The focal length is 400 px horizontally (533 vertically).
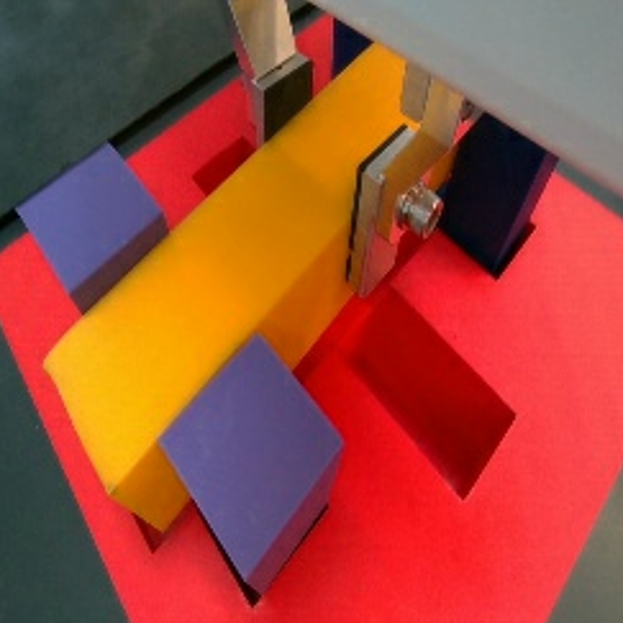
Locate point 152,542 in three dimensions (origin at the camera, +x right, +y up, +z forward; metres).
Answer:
(-0.056, -0.061, 0.139)

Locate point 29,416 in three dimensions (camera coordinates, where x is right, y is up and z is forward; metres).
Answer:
(-0.149, -0.042, 0.205)

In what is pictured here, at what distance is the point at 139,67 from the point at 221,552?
0.890ft

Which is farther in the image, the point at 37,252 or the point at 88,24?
the point at 88,24

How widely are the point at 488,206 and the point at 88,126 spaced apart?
10.45 inches

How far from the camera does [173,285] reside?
11.1 centimetres

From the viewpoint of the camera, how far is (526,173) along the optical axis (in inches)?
5.67

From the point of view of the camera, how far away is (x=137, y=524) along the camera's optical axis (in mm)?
134

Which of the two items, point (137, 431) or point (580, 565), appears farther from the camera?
point (580, 565)

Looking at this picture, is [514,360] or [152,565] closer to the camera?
[152,565]

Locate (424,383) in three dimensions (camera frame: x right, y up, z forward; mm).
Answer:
(51, -24, 185)

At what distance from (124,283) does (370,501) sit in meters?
0.095

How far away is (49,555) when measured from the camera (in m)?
0.177

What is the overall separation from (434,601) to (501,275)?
106 mm

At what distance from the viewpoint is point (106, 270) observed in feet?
0.374

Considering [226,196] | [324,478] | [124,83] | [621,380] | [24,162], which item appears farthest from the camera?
[124,83]

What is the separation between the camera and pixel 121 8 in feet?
0.921

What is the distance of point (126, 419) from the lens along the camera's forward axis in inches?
3.76

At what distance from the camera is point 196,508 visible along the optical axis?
0.136m

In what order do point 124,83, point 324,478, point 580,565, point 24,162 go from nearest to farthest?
point 324,478, point 580,565, point 24,162, point 124,83

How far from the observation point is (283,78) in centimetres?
12.6

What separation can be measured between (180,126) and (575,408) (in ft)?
0.690

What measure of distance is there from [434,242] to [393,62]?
0.204ft
